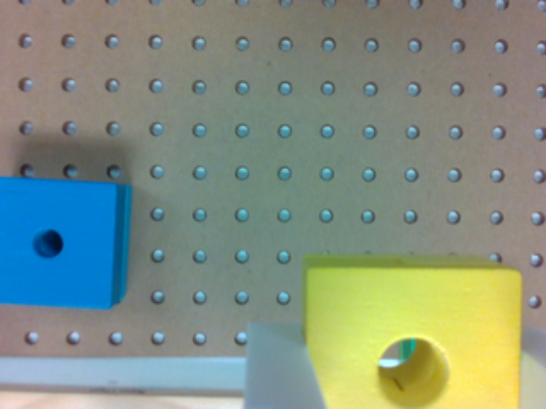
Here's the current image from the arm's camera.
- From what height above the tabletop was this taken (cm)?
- ~30.3 centimetres
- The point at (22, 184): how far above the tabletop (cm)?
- ~3.0 centimetres
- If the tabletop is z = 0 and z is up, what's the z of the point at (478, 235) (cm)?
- ~0.0 centimetres
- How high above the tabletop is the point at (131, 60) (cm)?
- ~0.0 centimetres
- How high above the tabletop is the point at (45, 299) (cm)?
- ~2.9 centimetres
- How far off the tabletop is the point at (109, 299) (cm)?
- ~2.8 centimetres
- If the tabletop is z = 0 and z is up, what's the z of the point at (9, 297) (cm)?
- ~3.0 centimetres
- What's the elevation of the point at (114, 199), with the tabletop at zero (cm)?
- ~2.9 centimetres
